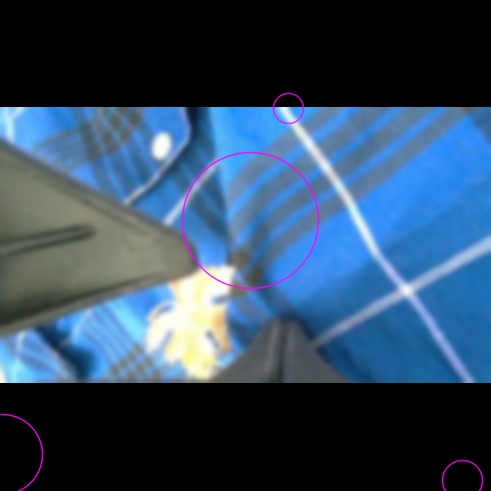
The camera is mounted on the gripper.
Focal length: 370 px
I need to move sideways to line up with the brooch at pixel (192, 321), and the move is 42 millimeters to the left.
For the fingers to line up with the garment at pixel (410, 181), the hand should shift 41 millimeters to the right.
